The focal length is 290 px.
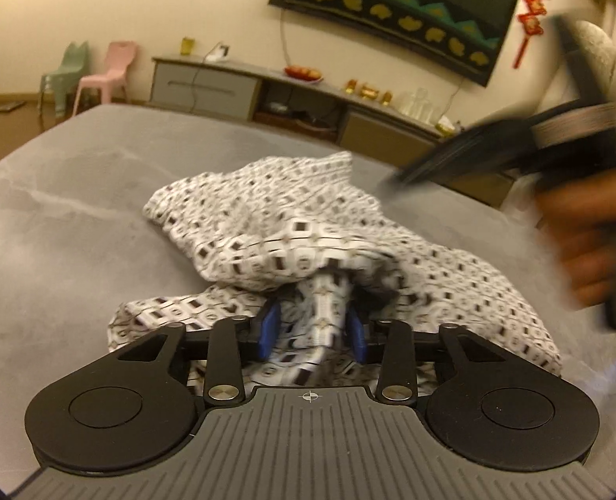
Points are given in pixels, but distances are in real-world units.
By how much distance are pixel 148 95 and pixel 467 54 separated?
2157 mm

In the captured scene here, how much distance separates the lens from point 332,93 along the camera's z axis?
4.587 ft

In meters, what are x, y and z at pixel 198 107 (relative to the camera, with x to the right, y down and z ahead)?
(-0.611, -0.787, 1.418)

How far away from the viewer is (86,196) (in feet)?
0.833

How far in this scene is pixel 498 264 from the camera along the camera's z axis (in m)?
0.405

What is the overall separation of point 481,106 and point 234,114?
5.336ft

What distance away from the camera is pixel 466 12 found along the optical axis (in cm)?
112.8

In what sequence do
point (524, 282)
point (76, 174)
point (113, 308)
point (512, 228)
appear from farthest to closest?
point (512, 228) → point (524, 282) → point (76, 174) → point (113, 308)

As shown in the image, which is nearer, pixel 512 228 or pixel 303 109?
pixel 512 228

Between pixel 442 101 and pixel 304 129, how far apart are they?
0.968 m

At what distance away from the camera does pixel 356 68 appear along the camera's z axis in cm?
154.5

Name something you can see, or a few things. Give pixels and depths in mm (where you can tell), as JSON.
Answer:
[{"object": "grey bed", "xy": [90, 190], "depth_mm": 263}, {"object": "long low cabinet", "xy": [268, 95], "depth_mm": 1555}, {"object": "green chair", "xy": [65, 76]}, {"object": "pink chair", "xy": [110, 72], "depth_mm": 1448}]

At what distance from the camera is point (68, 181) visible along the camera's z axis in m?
0.260

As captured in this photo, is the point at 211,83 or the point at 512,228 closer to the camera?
the point at 512,228

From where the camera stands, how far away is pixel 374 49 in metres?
1.453

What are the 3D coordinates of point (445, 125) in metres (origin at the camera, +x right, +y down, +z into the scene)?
(0.876, -0.786, 1.605)

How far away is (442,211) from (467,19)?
5.393 ft

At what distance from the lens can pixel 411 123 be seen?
1441mm
